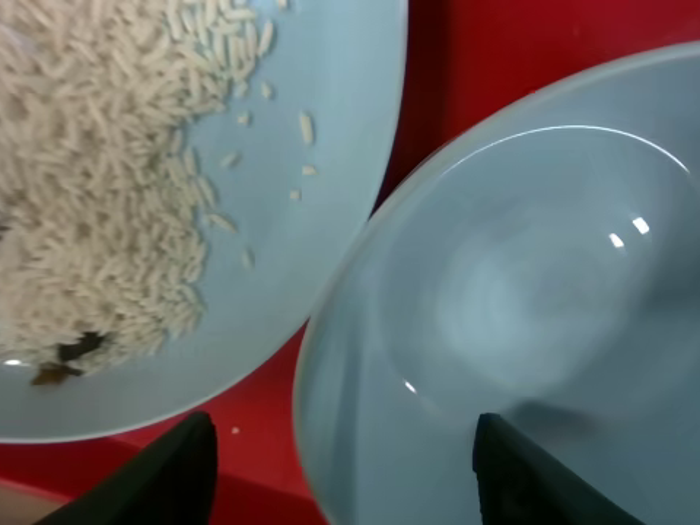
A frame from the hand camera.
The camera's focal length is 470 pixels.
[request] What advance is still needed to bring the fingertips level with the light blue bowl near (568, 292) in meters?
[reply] 0.039 m
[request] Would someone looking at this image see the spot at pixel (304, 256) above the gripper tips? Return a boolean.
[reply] True
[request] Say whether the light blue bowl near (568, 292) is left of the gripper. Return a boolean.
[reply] False
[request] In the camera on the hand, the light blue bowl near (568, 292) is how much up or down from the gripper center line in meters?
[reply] Up by 0.012 m
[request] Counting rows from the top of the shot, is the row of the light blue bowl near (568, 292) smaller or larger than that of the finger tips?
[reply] Smaller
